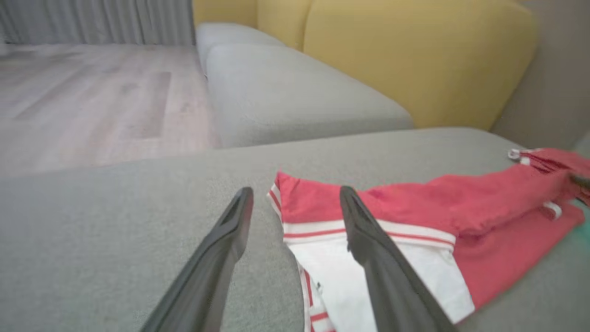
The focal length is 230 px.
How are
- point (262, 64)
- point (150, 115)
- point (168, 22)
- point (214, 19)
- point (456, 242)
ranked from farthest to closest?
point (168, 22), point (214, 19), point (150, 115), point (262, 64), point (456, 242)

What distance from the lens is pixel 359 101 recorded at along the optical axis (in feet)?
2.196

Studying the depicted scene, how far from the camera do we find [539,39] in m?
0.620

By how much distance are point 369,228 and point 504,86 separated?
0.896m

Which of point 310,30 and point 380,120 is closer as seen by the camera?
point 380,120

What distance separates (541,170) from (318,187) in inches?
16.96

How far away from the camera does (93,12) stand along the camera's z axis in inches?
92.26

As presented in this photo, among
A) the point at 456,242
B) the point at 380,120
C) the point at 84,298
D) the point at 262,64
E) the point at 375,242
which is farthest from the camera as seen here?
the point at 262,64

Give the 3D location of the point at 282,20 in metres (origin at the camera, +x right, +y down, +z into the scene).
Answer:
(-0.090, -1.169, 1.656)

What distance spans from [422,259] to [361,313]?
0.251 feet

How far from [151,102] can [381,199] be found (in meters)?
1.533

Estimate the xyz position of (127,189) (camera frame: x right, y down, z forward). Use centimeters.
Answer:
(-19.3, 1.5, 25.5)

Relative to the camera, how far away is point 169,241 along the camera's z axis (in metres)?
0.201

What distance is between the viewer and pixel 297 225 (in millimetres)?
206

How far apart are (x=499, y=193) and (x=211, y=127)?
1167mm

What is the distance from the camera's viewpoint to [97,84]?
1.492m

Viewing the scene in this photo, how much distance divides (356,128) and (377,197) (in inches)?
15.88

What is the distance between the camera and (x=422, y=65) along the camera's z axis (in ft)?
2.302

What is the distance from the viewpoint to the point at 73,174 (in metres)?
0.273

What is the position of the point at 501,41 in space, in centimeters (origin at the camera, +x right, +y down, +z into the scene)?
(54.3, -35.5, 55.9)

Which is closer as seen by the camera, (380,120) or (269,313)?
(269,313)

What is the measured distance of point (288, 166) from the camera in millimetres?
317

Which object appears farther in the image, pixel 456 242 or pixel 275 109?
pixel 275 109
